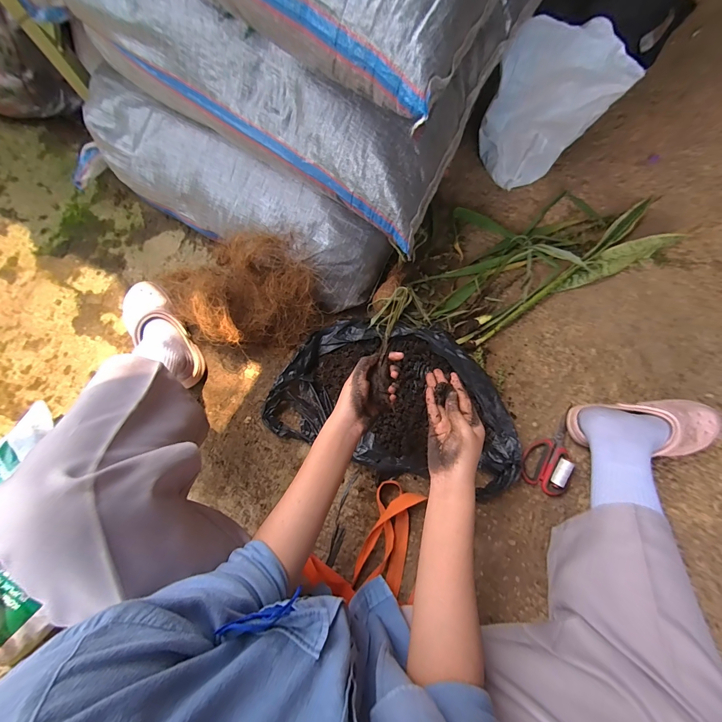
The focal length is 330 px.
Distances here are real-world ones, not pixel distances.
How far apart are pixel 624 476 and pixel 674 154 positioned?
0.93 metres

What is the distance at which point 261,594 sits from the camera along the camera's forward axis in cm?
33.4

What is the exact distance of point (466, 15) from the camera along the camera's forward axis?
0.37 meters

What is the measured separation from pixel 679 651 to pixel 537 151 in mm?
931

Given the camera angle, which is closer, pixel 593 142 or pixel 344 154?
pixel 344 154

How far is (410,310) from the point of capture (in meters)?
0.75

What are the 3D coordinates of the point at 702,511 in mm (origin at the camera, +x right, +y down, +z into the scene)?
(655, 289, 626)

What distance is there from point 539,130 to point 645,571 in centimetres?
86.0

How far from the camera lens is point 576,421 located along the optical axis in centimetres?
63.7

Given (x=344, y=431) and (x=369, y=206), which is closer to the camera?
(x=344, y=431)

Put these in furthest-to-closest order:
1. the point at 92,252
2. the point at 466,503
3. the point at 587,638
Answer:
the point at 92,252, the point at 587,638, the point at 466,503

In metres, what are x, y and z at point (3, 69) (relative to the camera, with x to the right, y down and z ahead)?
(-0.925, -0.755, 0.844)

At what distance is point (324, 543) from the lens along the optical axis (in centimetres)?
61.3

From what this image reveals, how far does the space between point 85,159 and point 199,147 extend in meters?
0.33

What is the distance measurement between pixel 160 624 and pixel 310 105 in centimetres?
64.9

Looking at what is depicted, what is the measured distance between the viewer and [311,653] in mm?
277

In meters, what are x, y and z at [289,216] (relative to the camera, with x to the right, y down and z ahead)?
(-0.148, -0.297, 0.672)

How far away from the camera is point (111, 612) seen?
0.703 ft

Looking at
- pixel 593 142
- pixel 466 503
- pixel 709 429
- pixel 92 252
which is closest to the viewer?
pixel 466 503

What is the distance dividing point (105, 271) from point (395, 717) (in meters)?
1.00

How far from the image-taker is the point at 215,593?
11.56 inches

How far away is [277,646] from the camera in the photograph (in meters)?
0.27

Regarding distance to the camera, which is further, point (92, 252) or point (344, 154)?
point (92, 252)
